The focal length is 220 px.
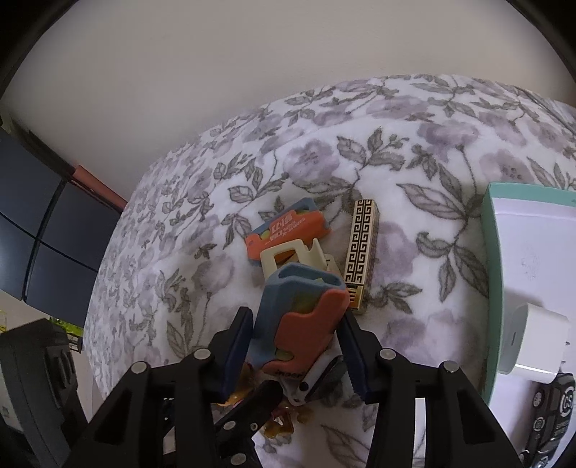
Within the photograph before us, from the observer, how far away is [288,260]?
0.161m

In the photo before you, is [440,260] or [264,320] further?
[440,260]

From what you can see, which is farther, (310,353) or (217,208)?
(217,208)

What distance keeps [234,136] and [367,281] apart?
1.142 feet

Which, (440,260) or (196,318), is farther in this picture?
(196,318)

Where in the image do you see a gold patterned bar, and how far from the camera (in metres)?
(362, 248), 0.140 metres

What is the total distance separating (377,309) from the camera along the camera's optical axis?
0.138 meters

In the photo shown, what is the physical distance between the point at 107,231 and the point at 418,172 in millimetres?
1661

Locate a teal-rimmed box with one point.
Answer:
(490, 259)

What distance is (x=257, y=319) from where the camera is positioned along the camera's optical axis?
11.0cm

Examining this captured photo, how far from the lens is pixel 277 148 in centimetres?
26.5

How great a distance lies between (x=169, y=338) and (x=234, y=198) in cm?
19.1

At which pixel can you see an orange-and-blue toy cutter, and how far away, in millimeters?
[299, 320], 101 millimeters

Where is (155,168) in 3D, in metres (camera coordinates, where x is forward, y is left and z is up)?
(0.587, 0.447, 0.280)

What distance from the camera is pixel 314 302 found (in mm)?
99

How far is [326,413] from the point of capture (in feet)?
0.401

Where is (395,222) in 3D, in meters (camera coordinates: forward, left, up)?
(0.155, -0.078, 0.024)

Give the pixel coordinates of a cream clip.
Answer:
(288, 257)

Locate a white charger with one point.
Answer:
[536, 346]

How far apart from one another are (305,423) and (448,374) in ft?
0.370

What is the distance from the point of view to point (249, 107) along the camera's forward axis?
15.03 inches

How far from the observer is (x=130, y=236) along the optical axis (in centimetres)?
43.6
